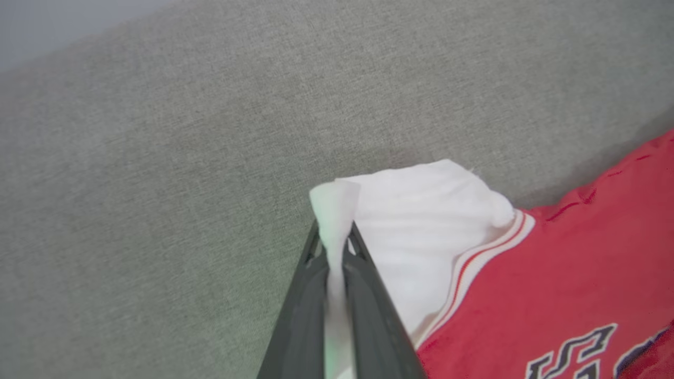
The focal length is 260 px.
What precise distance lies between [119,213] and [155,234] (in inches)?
0.90

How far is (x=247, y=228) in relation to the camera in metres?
0.146

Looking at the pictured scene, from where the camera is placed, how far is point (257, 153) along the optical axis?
0.149 m

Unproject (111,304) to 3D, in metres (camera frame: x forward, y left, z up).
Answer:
(0.139, 0.123, -0.070)

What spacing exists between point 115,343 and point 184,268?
58 mm

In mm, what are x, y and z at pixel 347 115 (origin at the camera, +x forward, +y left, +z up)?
(156, -9, 39)

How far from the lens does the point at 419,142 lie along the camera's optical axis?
0.523 feet

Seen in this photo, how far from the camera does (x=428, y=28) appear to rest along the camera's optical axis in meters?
0.170

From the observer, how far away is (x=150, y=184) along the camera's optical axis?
0.470 feet

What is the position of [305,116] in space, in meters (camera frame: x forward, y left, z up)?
(0.154, 0.016, 0.038)

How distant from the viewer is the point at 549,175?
168mm

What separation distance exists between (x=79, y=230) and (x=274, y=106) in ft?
0.428

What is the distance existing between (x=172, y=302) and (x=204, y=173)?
7.4cm

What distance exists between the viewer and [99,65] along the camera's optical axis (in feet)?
0.485

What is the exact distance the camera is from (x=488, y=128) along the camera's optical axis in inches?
6.53

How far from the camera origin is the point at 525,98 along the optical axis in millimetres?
172

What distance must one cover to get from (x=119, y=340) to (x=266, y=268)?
92mm

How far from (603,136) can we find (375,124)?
0.574ft
